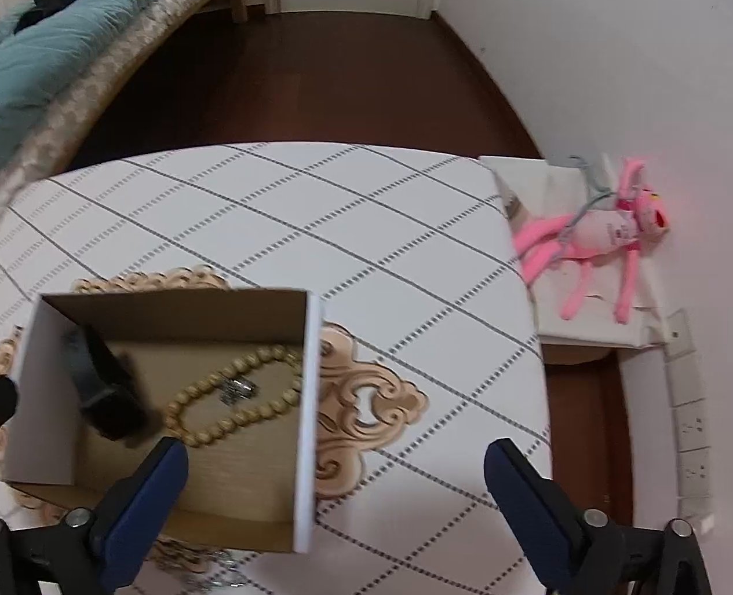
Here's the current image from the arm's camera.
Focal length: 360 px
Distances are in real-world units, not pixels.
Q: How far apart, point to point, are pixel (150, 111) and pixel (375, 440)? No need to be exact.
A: 137cm.
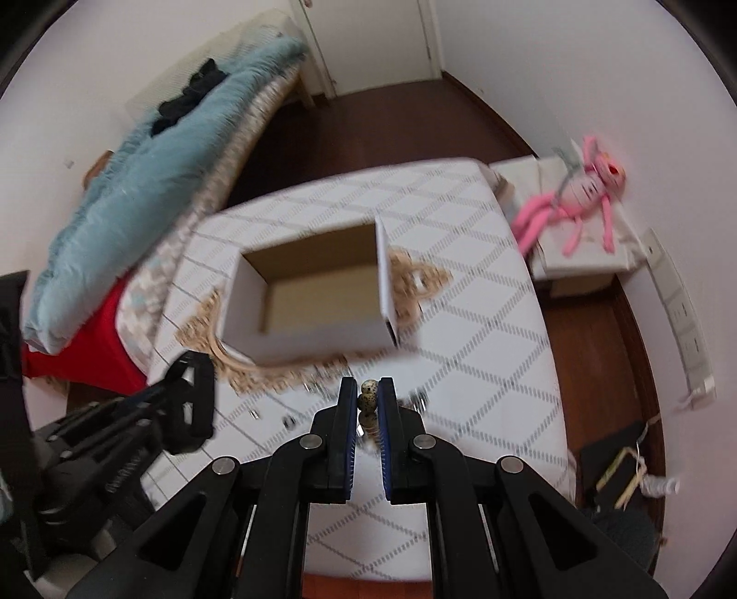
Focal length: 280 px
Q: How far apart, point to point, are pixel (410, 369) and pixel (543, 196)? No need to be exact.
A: 66cm.
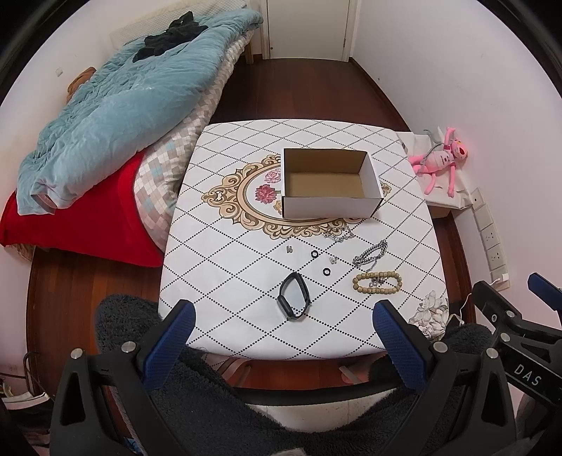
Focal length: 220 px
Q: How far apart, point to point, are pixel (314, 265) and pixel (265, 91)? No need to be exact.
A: 154cm.
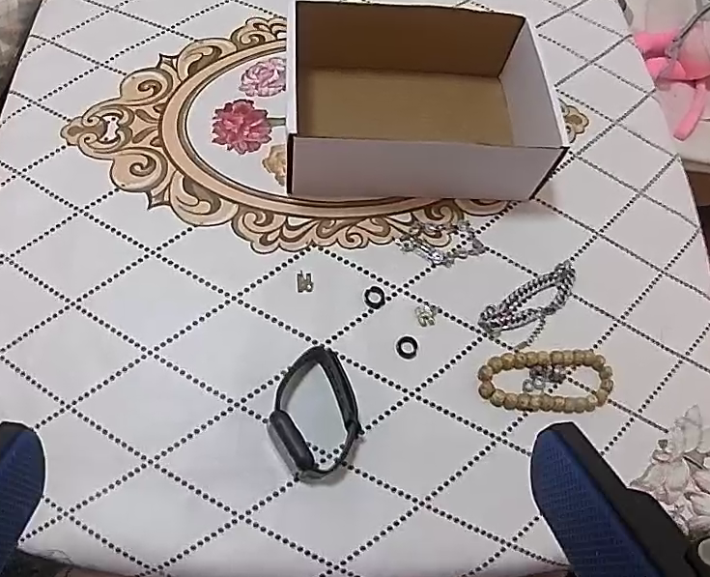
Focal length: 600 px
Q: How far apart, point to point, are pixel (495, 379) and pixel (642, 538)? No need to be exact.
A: 29cm.
